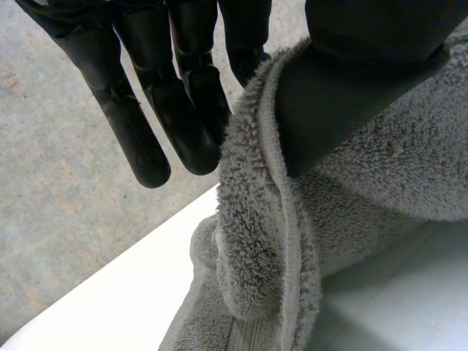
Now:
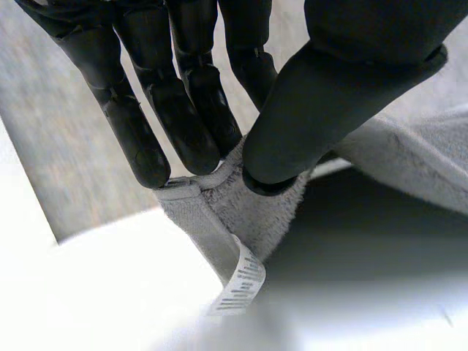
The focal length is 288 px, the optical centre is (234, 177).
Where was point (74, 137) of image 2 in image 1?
out of view
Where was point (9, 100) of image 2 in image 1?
out of view
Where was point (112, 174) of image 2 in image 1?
[39, 255]
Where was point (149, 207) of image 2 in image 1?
[89, 273]
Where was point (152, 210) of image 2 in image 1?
[93, 275]
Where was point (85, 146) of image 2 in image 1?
out of view
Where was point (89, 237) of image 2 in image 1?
[32, 328]
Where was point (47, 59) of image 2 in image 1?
out of view
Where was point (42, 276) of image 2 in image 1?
out of view
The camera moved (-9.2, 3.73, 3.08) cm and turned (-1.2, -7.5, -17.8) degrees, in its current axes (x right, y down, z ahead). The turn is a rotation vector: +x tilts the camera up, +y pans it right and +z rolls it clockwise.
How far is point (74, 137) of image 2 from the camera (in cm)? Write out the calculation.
In image 1: out of view, so can't triangulate
Estimated depth ≈ 58.1 cm
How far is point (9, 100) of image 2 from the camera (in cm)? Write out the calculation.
In image 1: out of view, so can't triangulate
Estimated depth ≈ 55.1 cm
